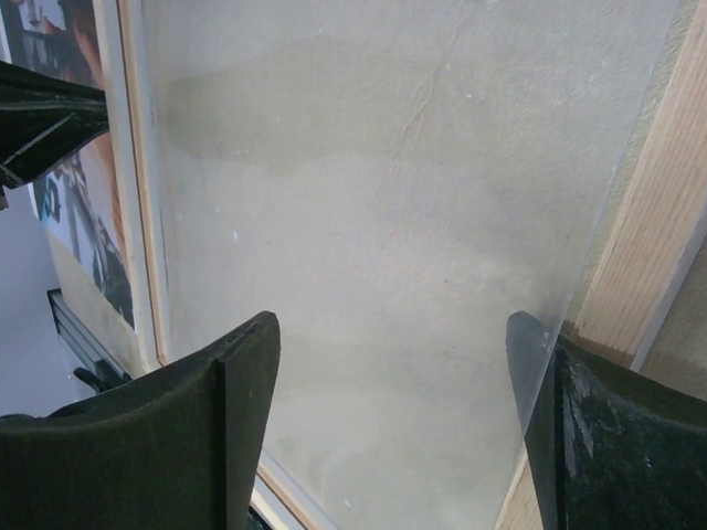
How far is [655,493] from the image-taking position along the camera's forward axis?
6.1cm

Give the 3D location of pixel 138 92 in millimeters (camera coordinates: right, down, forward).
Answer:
(-137, -111, 322)

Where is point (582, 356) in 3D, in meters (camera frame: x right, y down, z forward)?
(0.050, 0.020, 0.099)

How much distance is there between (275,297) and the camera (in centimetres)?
26.8

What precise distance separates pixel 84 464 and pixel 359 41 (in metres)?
0.16

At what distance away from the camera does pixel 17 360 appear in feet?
2.40

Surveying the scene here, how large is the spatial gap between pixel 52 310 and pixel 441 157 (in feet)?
2.46

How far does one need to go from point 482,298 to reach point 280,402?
0.18 meters

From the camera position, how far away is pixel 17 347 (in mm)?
724

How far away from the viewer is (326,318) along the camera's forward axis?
23.8cm

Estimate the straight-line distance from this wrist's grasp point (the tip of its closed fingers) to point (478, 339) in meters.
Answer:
0.04

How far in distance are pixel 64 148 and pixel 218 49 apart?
0.465 feet

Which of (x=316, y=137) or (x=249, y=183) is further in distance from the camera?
(x=249, y=183)

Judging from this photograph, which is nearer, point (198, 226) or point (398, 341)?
point (398, 341)

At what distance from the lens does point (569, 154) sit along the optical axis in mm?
130

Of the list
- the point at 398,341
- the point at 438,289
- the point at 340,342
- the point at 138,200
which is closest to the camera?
the point at 438,289

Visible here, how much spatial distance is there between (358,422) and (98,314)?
0.42 meters

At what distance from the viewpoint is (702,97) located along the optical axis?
0.341 feet

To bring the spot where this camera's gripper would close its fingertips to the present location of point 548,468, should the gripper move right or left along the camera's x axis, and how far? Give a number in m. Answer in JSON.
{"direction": "right", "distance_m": 0.033}

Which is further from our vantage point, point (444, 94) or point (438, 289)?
point (438, 289)

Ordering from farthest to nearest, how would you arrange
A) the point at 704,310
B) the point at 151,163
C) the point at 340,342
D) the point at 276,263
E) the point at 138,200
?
1. the point at 138,200
2. the point at 151,163
3. the point at 276,263
4. the point at 340,342
5. the point at 704,310

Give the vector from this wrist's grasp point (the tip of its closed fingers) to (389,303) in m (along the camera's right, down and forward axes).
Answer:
(0.003, -0.002, 0.053)

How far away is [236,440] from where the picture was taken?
0.364ft

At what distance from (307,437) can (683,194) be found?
236 millimetres

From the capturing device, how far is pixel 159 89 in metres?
0.30

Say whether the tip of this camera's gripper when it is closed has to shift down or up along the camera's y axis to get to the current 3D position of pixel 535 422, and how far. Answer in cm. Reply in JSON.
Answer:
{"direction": "down", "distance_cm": 2.3}

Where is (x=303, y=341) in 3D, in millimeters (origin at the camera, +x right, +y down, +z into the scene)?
(-26, 41, 259)
